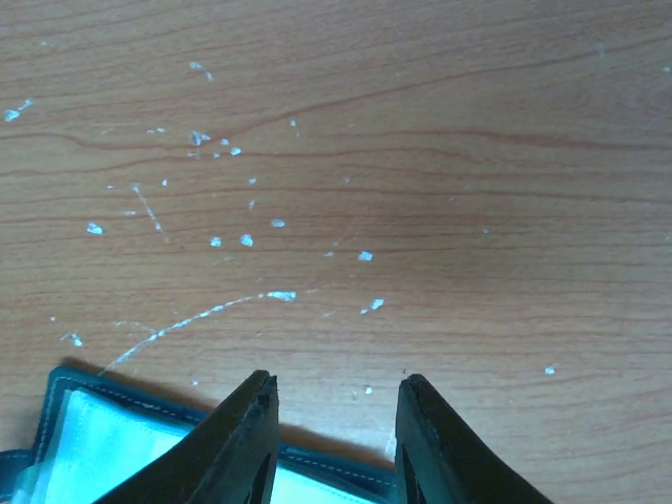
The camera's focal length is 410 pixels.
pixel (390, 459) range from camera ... 15.2 centimeters.
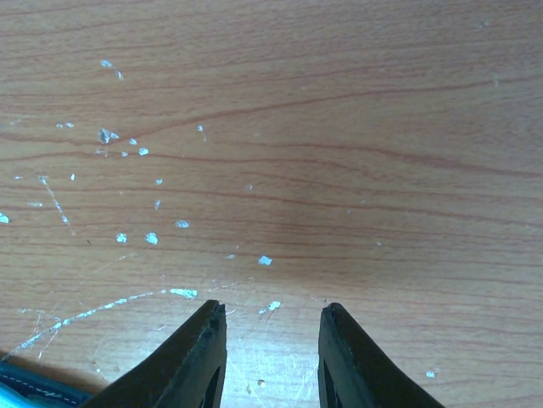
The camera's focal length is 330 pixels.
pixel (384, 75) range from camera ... 11.9 centimeters.
